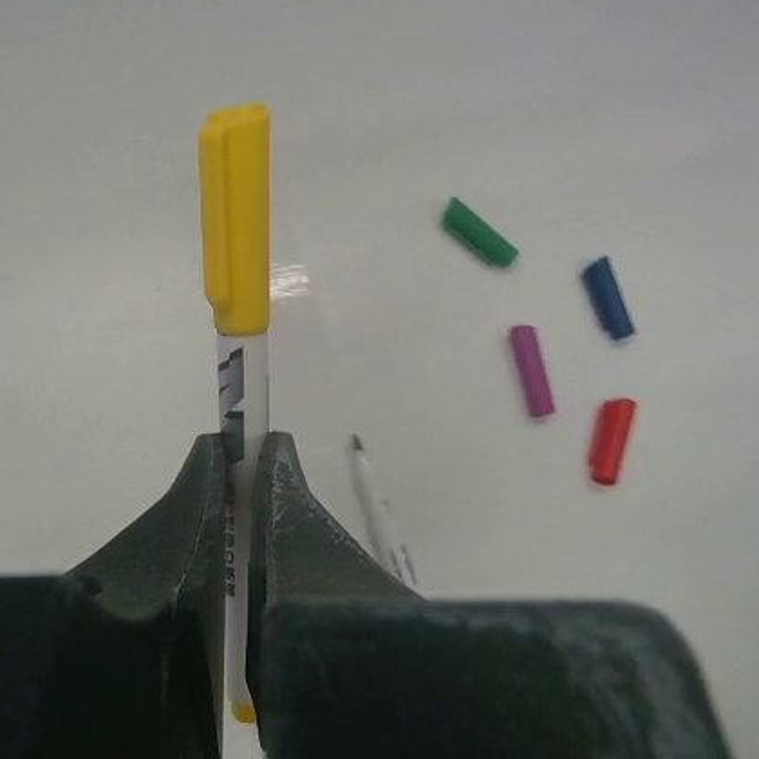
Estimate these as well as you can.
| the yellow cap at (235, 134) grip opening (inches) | 0.5 |
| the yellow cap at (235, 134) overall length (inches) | 1.6 |
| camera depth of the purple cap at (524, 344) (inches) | 12.6 |
